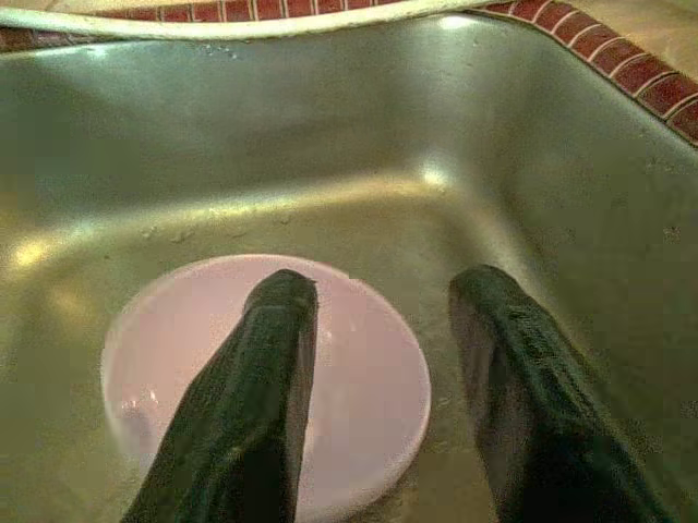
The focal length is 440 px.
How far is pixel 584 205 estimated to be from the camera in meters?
0.224

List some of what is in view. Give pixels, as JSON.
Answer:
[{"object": "round lilac plastic plate", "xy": [358, 381]}]

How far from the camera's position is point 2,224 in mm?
294

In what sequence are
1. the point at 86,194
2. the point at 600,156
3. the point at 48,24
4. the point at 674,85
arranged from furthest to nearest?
the point at 86,194 → the point at 48,24 → the point at 600,156 → the point at 674,85

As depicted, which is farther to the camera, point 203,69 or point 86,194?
point 86,194

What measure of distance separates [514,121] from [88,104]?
0.260 m

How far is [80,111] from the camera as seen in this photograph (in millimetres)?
269

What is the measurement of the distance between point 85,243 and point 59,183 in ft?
0.151

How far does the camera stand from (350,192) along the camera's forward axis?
1.111ft

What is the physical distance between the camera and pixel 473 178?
308 millimetres

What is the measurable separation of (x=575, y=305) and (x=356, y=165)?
17.6 centimetres

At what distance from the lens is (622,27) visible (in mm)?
229

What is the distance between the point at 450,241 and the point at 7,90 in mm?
294

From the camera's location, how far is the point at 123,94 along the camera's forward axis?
266 millimetres

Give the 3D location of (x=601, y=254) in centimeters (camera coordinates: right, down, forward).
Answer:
(12.4, -0.1, 21.5)

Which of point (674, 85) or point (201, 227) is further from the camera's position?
point (201, 227)

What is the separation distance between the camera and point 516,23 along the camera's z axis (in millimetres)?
255

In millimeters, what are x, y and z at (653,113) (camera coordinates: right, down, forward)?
(130, -61, 187)
